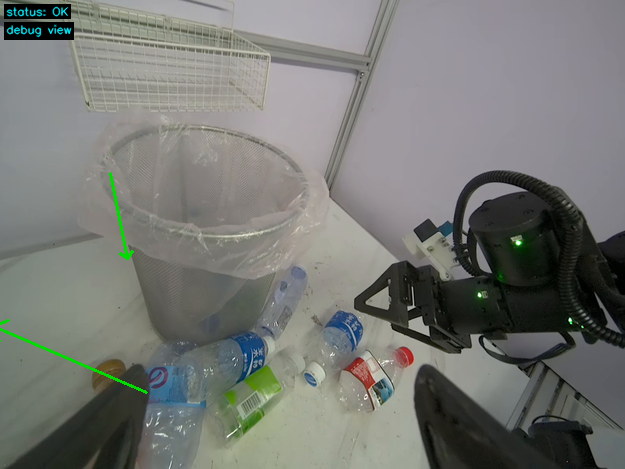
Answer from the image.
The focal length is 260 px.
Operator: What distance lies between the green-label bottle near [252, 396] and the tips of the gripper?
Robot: 12.6 inches
